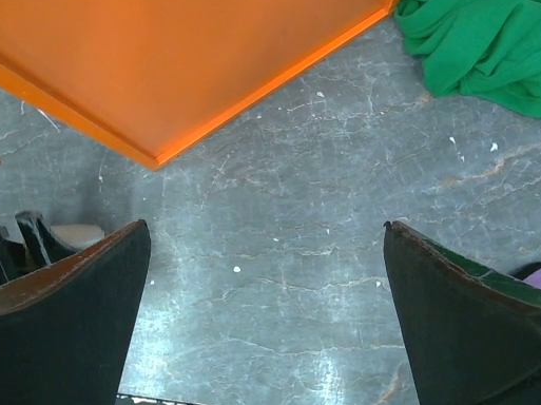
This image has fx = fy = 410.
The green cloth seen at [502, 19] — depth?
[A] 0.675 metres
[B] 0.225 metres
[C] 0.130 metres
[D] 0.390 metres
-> D
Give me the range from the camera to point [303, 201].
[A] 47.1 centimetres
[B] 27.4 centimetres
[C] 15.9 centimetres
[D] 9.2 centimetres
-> A
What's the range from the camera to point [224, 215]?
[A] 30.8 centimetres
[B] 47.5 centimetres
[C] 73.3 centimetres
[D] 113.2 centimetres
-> B
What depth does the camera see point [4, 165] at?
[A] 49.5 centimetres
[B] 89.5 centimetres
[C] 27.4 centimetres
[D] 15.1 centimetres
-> A
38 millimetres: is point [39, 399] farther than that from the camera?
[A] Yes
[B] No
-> A
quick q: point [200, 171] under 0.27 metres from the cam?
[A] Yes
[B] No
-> B
